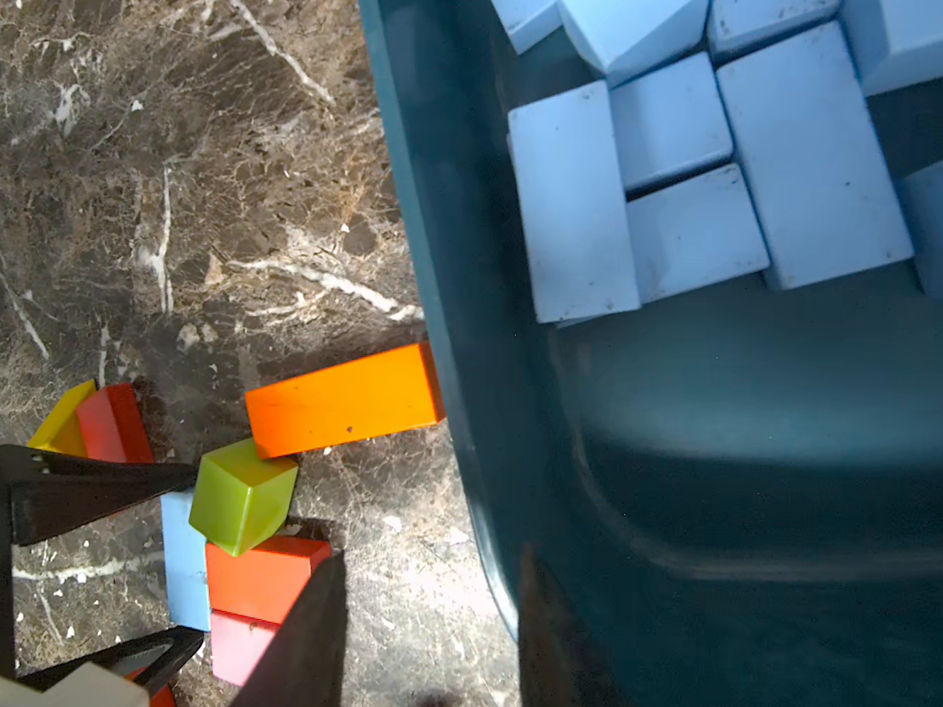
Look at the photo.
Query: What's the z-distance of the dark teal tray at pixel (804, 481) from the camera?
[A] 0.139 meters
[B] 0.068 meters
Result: A
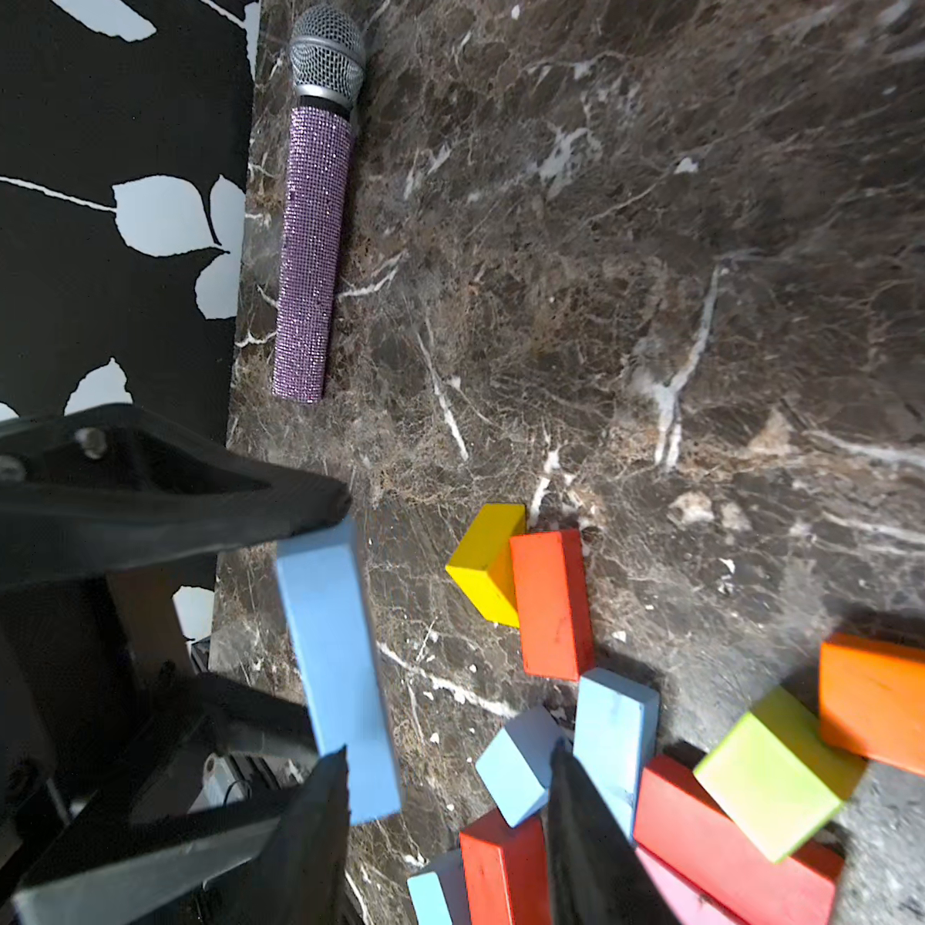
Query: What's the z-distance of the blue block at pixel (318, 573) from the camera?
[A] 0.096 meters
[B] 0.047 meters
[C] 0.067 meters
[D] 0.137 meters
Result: A
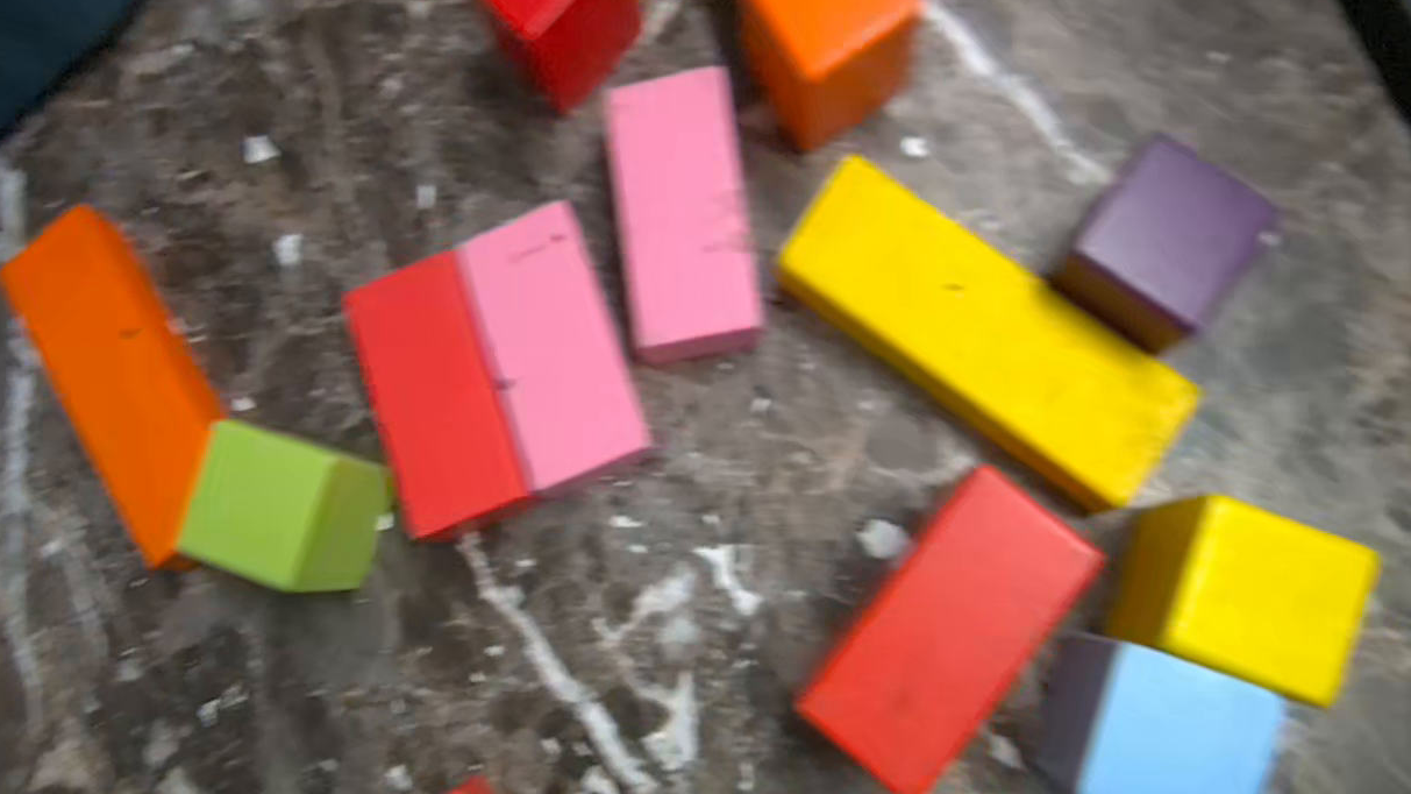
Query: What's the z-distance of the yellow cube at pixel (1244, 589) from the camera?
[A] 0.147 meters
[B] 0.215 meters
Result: A
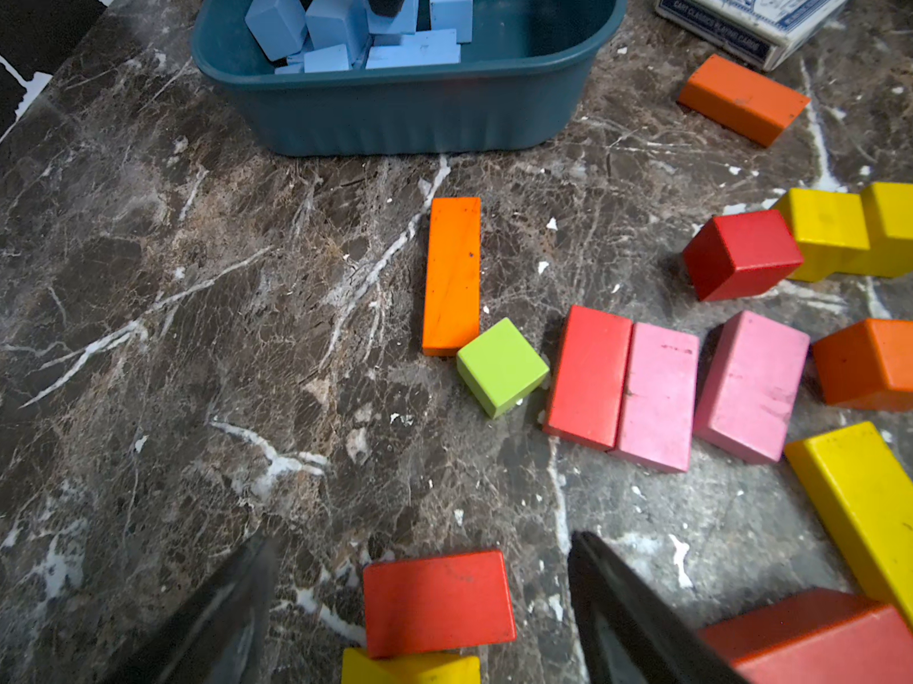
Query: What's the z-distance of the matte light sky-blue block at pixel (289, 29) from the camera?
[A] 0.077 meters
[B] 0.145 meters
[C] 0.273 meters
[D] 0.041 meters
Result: C
